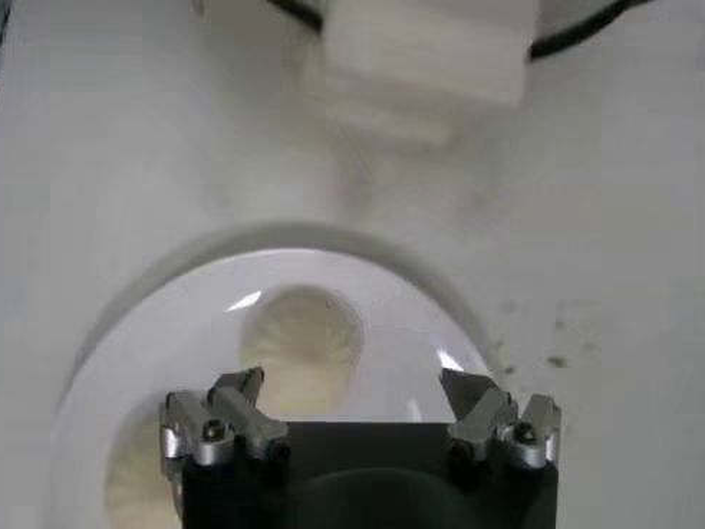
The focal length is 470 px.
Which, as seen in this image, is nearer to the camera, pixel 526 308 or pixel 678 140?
pixel 526 308

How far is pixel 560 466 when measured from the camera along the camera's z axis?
370 mm

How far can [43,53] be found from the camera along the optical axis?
0.336 m

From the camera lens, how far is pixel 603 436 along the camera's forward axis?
37.8cm

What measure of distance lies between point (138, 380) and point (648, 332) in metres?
0.397

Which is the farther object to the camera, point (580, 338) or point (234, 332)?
point (580, 338)

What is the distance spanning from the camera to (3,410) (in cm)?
30.5

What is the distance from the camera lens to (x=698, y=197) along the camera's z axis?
0.418m

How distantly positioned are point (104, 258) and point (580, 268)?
36.9 centimetres

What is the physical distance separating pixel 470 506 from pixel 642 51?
451 millimetres

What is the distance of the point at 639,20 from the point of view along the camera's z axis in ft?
1.402

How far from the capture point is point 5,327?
1.019ft

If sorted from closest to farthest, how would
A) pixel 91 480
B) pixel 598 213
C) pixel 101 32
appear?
pixel 91 480, pixel 101 32, pixel 598 213

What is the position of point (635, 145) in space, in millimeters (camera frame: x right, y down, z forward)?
(242, -102, 412)

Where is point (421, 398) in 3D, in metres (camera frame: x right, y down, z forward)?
(0.051, 0.100, 0.351)

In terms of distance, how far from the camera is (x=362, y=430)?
15.9 centimetres

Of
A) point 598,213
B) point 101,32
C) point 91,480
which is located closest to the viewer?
point 91,480

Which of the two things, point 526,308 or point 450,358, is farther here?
point 526,308

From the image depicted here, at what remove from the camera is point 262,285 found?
1.071 feet

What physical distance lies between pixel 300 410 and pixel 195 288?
0.114m

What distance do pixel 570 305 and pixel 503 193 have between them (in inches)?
4.15

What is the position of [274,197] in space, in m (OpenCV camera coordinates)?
(-0.059, -0.050, 0.354)

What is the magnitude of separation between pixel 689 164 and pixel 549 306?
18.6cm
